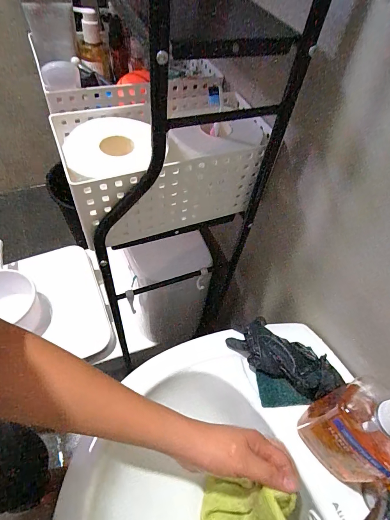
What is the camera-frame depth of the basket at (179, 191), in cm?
45.5
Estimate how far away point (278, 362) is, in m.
0.389
